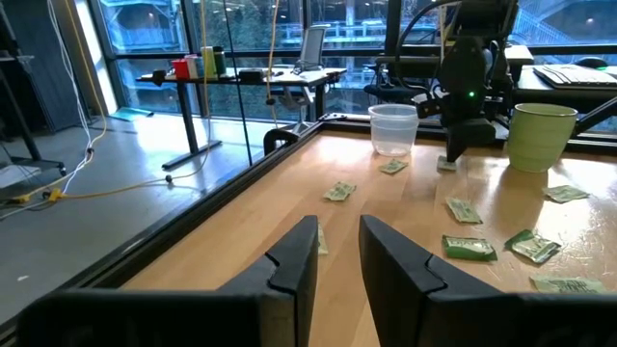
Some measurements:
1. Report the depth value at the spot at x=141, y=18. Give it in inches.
around 152.9 inches
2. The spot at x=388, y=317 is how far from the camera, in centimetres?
around 8.8 centimetres
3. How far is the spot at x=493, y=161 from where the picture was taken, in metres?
around 0.592 metres
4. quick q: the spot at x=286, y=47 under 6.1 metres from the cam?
yes
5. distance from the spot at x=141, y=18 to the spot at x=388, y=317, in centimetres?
around 481.1 centimetres
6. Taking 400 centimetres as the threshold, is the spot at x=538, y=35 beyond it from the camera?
no
